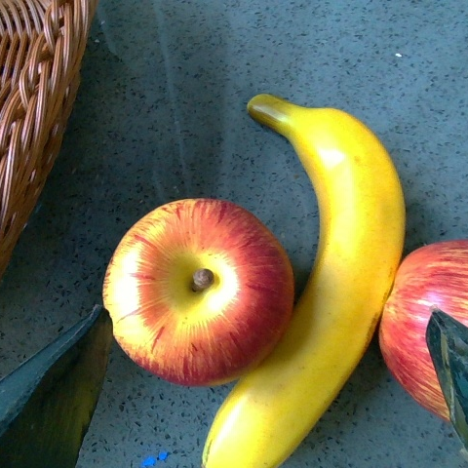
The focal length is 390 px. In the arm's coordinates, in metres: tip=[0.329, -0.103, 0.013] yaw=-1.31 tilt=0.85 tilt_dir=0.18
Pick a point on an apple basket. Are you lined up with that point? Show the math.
Apple basket: pixel (0, 60)
Spot straight below the gripper: (246, 330)
Error right in the picture ≈ -0.127 m
Error up in the picture ≈ 0.142 m
Picture right, in the arm's axes = (cos(yaw), sin(yaw)) = (cos(-1.31), sin(-1.31)) = (0.258, -0.966)
Picture up, in the arm's axes = (-sin(yaw), cos(yaw)) = (0.966, 0.258)
Move = error right × picture right + error up × picture up = -0.127 × (0.258, -0.966) + 0.142 × (0.966, 0.258) = (0.104, 0.159) m
New position = tip + move = (0.329, -0.103) + (0.104, 0.159) = (0.433, 0.056) m
Distance to move = √(0.104² + 0.159²) = 0.190 m
Lined up (within 0.02 m)? 0.190 ≥ 0.02, so no
